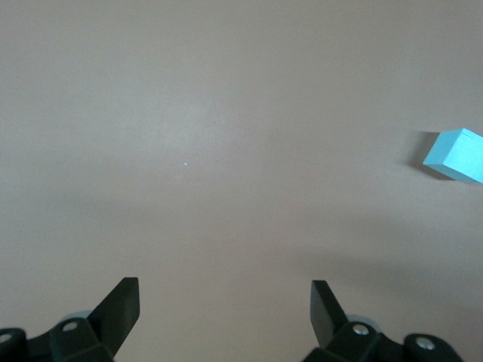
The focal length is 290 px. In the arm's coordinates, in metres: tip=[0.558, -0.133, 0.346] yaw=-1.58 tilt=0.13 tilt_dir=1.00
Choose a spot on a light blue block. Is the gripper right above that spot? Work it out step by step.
Light blue block: at (456, 154)
Spot straight below the gripper: (260, 215)
Error right in the image ~ 0.289 m
Error up in the image ~ 0.095 m
Image right, in the arm's axes = (cos(yaw), sin(yaw)) = (cos(-1.58), sin(-1.58)) = (-0.009, -1.000)
Image up, in the arm's axes = (-sin(yaw), cos(yaw)) = (1.000, -0.009)
Move = error right * image right + error up * image up = 0.289 * (-0.009, -1.000) + 0.095 * (1.000, -0.009) = (0.092, -0.290) m
New position = tip + move = (0.558, -0.133) + (0.092, -0.290) = (0.650, -0.423) m
Distance to move = sqrt(0.092**2 + (-0.290)**2) = 0.304 m
Lined up (within 0.02 m)? 0.304 >= 0.02, so no
